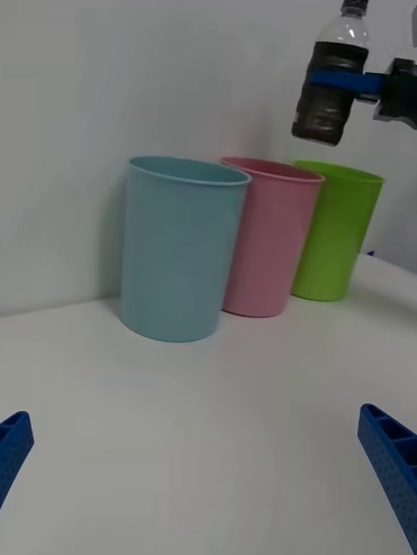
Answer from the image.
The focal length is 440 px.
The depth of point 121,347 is 53.1 centimeters.
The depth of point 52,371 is 47.0 centimeters.
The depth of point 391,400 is 50.1 centimeters.
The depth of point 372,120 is 87.6 centimeters.
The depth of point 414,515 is 10.7 centimeters.
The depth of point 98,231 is 60.0 centimeters.
